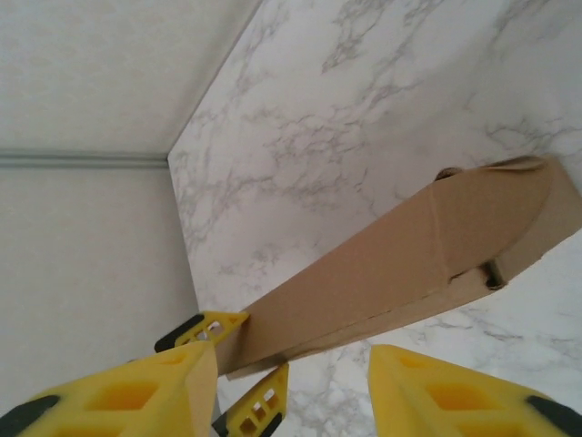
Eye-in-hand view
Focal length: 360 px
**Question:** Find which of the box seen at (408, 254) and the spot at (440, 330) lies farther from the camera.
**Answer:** The spot at (440, 330) lies farther out.

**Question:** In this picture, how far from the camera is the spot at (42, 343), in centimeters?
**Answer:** It's roughly 67.6 cm from the lens.

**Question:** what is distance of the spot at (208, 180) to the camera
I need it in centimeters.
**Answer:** It's roughly 71.0 cm from the lens.

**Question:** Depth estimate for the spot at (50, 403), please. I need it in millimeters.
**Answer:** Its depth is about 61 mm.

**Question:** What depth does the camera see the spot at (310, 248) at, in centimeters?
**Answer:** It's roughly 47.7 cm from the lens.

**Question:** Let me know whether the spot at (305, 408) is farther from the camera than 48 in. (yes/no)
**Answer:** no

